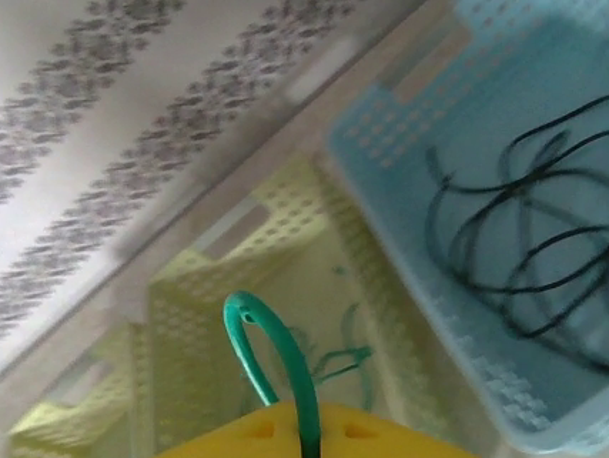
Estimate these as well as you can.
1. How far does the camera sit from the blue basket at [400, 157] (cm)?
The blue basket at [400, 157] sits about 48.2 centimetres away.
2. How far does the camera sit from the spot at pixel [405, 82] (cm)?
The spot at pixel [405, 82] sits about 44.2 centimetres away.
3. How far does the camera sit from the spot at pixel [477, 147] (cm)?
The spot at pixel [477, 147] sits about 44.6 centimetres away.
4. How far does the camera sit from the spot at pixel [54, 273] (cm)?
The spot at pixel [54, 273] sits about 77.6 centimetres away.
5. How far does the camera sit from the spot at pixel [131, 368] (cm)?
The spot at pixel [131, 368] sits about 48.7 centimetres away.
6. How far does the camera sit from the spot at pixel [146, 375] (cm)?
The spot at pixel [146, 375] sits about 46.7 centimetres away.
